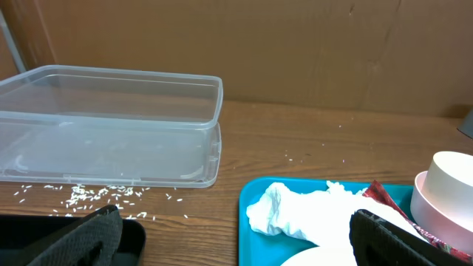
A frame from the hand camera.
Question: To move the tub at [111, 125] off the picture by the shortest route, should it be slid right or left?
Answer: Left.

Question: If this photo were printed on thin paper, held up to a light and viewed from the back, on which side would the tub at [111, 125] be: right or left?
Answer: Right.

